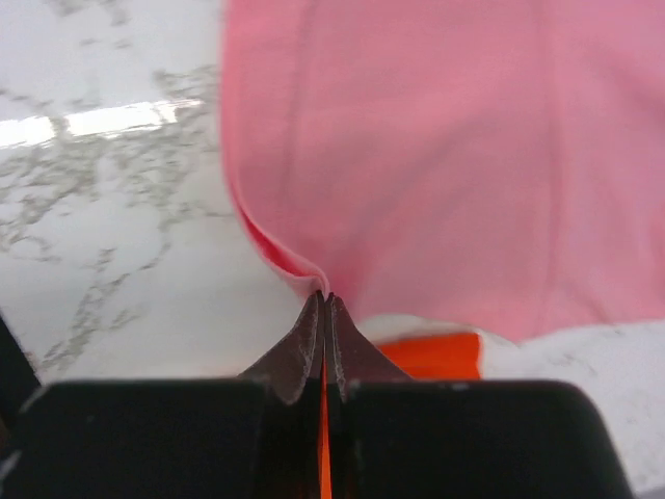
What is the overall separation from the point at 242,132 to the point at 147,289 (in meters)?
0.08

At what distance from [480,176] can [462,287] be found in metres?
0.06

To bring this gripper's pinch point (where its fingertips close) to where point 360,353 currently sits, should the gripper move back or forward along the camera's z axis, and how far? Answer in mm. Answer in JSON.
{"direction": "back", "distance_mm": 57}

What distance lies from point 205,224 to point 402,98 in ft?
0.29

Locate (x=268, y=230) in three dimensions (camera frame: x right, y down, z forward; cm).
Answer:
(-2.5, -0.8, 16.4)

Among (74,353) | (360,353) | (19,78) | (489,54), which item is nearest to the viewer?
(360,353)

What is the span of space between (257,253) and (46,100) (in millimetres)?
87

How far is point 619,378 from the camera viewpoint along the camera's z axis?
267mm

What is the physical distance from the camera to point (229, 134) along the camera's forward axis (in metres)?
0.14

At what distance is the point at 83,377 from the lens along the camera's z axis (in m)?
0.18

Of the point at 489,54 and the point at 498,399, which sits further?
the point at 489,54

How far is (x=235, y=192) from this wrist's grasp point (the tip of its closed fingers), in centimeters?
5.5

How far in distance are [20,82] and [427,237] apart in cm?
15.8

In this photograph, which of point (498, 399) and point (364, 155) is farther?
point (364, 155)

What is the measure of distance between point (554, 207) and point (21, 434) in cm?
20.4

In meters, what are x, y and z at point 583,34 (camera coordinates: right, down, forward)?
(0.097, -0.083, 0.154)

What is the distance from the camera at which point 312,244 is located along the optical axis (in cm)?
17.1

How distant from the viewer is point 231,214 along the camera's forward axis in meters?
0.16

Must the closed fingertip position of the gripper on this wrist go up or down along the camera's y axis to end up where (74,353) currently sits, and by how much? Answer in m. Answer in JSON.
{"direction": "down", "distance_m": 0.024}

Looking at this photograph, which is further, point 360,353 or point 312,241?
point 312,241

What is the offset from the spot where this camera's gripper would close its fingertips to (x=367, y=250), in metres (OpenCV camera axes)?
(0.018, -0.021, 0.029)

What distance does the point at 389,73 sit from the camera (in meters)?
0.15

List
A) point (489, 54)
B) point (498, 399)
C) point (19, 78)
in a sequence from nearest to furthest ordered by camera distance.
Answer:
point (498, 399) < point (19, 78) < point (489, 54)

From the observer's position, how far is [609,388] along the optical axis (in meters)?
0.27

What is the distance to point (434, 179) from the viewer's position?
169 mm

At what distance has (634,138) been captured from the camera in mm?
180

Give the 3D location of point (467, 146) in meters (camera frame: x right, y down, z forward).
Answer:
(0.056, -0.043, 0.165)
